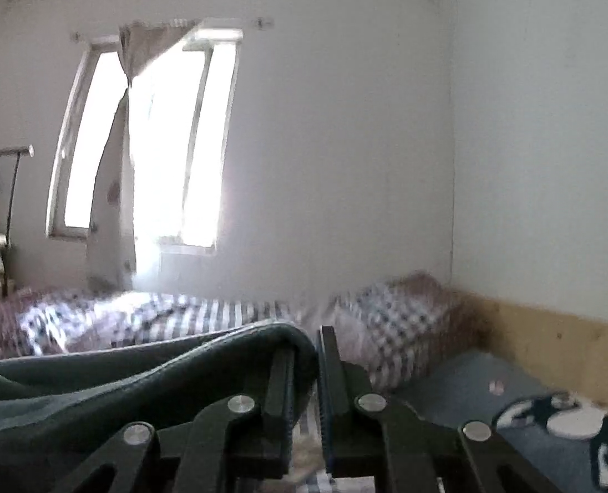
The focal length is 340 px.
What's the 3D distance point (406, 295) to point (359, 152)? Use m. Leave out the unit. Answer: 0.7
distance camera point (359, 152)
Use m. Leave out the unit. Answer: 1.6
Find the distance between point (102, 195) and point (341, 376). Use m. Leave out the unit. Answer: 1.6
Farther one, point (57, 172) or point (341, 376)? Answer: point (57, 172)
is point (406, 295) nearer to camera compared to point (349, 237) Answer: yes
